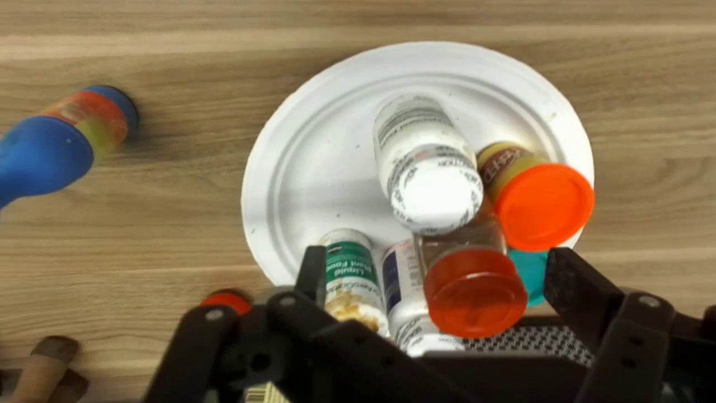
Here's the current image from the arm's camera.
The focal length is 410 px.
<question>If the picture were mirrored horizontally, on which side of the blue bottle at (53, 146) would the white bottle at (431, 183) show up, left or right?</question>
<answer>left</answer>
<question>If the blue bottle at (53, 146) and the white bottle at (431, 183) swapped places, on which side of the blue bottle at (53, 146) would the white bottle at (431, 183) then be in the image, right or left?</question>
<answer>left</answer>
